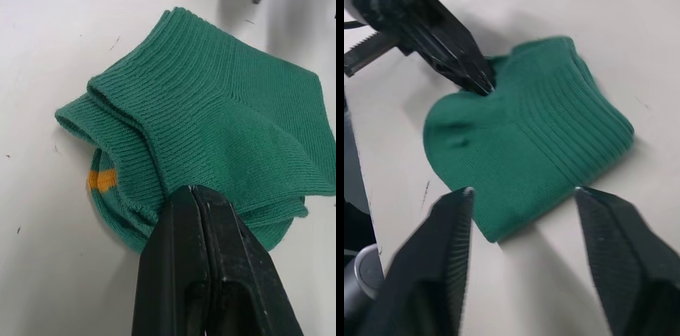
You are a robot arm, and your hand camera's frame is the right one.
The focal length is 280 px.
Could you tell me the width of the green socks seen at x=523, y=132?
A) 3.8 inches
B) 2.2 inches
A
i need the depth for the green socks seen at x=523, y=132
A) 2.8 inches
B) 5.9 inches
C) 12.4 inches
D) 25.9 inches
B
